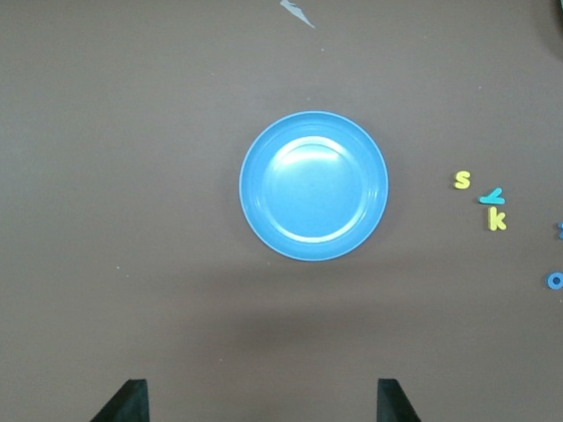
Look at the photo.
Compute the distance between the fingertips and the blue plate at (x=313, y=181).
[a] 159 inches
[b] 34 inches
[c] 16 inches
[d] 73 inches
c
